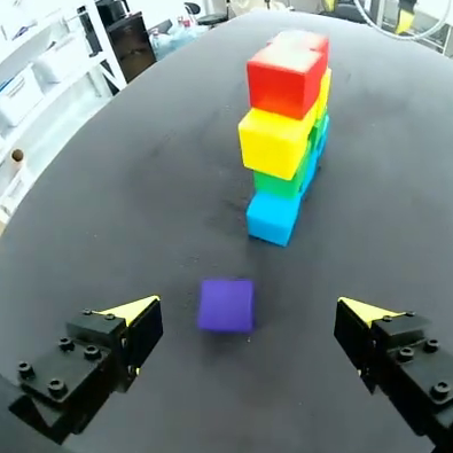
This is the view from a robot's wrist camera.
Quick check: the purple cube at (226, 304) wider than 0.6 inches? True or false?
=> True.
